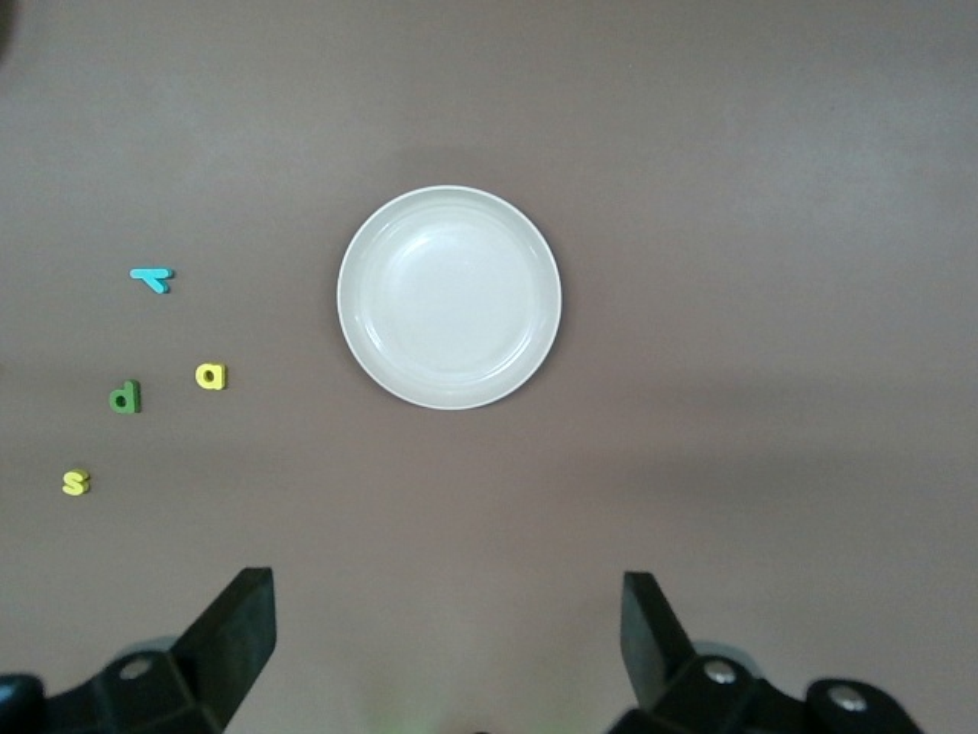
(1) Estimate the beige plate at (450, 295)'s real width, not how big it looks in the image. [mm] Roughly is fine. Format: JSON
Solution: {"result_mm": 199}
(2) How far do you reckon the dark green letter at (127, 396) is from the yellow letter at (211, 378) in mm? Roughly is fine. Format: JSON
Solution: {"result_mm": 82}
